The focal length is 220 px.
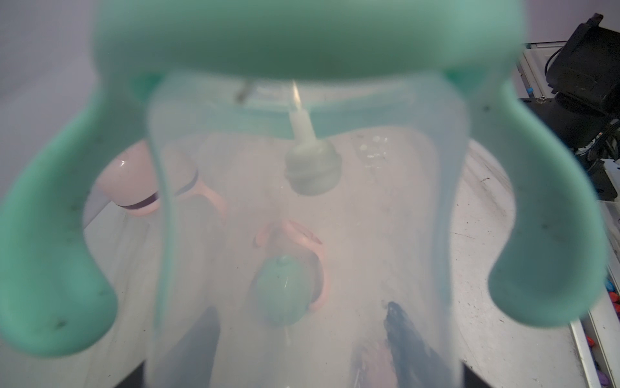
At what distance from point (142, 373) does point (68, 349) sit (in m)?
0.036

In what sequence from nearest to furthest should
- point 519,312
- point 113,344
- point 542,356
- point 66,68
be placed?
point 519,312 → point 542,356 → point 113,344 → point 66,68

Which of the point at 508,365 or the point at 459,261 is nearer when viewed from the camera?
the point at 508,365

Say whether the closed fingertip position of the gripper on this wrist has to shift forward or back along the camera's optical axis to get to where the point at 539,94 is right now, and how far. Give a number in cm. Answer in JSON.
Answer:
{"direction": "forward", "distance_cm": 30.7}

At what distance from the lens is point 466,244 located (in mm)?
273

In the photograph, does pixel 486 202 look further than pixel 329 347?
Yes

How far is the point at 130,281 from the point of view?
331 millimetres

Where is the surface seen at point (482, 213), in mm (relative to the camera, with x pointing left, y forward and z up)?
(-239, 293, -29)

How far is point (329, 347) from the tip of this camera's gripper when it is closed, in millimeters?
157

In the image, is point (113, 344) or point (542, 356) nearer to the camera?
point (542, 356)

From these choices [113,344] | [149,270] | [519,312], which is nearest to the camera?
[519,312]

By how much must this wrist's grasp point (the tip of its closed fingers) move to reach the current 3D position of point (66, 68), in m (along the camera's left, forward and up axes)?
(0.421, 0.288, 0.253)

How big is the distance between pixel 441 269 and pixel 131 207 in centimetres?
36.4

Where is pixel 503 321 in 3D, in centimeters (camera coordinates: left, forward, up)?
(-20.4, 22.2, -12.5)

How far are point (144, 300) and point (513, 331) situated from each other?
1.463 ft

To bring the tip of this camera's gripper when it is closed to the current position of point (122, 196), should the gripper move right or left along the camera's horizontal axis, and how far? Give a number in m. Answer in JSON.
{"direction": "left", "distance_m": 0.186}

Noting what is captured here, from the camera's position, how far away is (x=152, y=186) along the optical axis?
23.2 cm

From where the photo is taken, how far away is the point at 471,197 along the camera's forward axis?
0.309m

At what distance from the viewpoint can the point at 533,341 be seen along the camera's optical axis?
210mm

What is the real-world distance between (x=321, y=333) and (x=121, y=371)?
0.249 metres

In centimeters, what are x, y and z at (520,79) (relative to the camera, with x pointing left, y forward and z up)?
(-43.3, 43.7, 20.9)

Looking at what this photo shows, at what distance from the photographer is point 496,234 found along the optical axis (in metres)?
0.273

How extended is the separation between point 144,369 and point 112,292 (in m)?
0.039

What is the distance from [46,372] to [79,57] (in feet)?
1.537

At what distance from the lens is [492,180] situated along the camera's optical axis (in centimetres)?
31.8

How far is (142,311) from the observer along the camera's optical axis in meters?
0.301

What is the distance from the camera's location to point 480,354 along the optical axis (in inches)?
8.34
